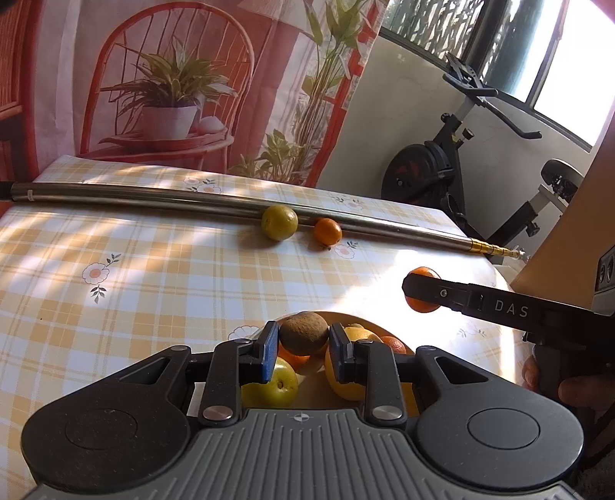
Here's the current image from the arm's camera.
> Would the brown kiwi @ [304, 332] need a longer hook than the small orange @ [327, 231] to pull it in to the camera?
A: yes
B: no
B
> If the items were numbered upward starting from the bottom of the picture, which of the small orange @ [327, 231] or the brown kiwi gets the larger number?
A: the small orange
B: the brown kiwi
A
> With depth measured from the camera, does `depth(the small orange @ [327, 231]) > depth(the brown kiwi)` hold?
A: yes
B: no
A
